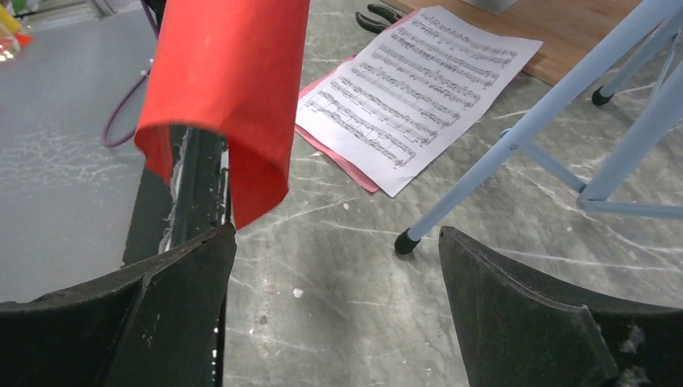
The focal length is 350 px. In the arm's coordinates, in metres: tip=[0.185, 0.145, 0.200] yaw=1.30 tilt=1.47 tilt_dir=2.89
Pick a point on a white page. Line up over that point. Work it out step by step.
White page: at (406, 96)
Where the gripper would land: (371, 337)
Error right in the picture ≈ 0.057 m
Error up in the picture ≈ 0.305 m
Picture right, in the arm's axes = (cos(yaw), sin(yaw)) = (cos(1.30), sin(1.30)) = (0.267, 0.964)
Picture up, in the arm's axes = (-sin(yaw), cos(yaw)) = (-0.964, 0.267)
Move = error right * picture right + error up * picture up = 0.057 * (0.267, 0.964) + 0.305 * (-0.964, 0.267) = (-0.279, 0.136) m
New position = tip + move = (0.185, 0.145) + (-0.279, 0.136) = (-0.094, 0.281) m
Distance to move = sqrt((-0.279)^2 + 0.136^2) = 0.310 m
Lined up before moving (within 0.02 m)? 0.310 >= 0.02, so no
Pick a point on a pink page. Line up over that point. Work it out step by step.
Pink page: at (359, 176)
Where the gripper would land: (371, 337)
Error right in the picture ≈ -0.007 m
Error up in the picture ≈ 0.176 m
Picture right, in the arm's axes = (cos(yaw), sin(yaw)) = (cos(1.30), sin(1.30)) = (0.267, 0.964)
Picture up, in the arm's axes = (-sin(yaw), cos(yaw)) = (-0.964, 0.267)
Move = error right * picture right + error up * picture up = -0.007 * (0.267, 0.964) + 0.176 * (-0.964, 0.267) = (-0.172, 0.040) m
New position = tip + move = (0.185, 0.145) + (-0.172, 0.040) = (0.013, 0.185) m
Distance to move = sqrt((-0.172)^2 + 0.040^2) = 0.177 m
Lined up before moving (within 0.02 m)? 0.177 >= 0.02, so no
